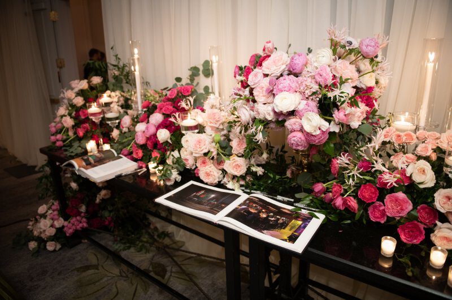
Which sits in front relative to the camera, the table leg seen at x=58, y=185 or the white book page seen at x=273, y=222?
The white book page
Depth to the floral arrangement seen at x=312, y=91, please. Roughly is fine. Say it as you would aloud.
One hundred twenty-one centimetres
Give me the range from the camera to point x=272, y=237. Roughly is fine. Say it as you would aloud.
One hundred eighteen centimetres
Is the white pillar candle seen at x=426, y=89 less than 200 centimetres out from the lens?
Yes
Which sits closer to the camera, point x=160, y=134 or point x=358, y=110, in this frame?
Point x=358, y=110
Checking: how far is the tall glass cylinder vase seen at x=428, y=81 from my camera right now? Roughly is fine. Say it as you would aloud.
One hundred twenty-nine centimetres
